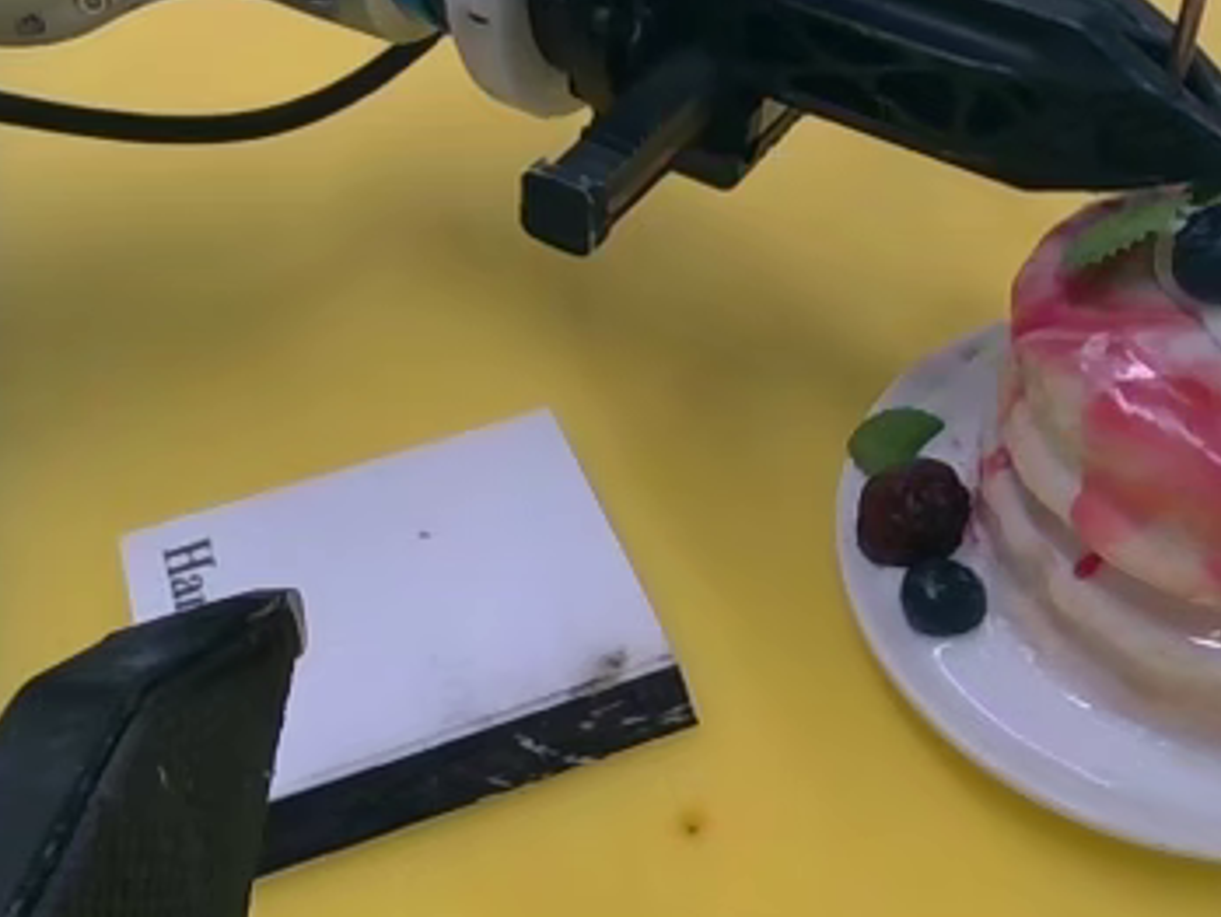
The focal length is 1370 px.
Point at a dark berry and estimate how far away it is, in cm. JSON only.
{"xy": [914, 505], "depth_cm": 23.6}
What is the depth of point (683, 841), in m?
0.217
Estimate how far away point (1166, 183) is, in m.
0.205
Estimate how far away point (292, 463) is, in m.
0.271
